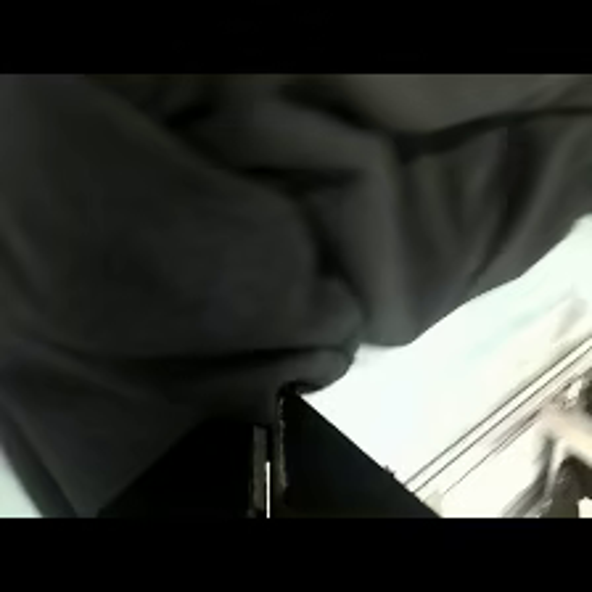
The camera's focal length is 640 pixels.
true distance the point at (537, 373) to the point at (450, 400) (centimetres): 12.2
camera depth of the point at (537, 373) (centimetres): 46.8
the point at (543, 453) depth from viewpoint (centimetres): 53.0
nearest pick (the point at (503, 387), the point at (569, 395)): point at (503, 387)
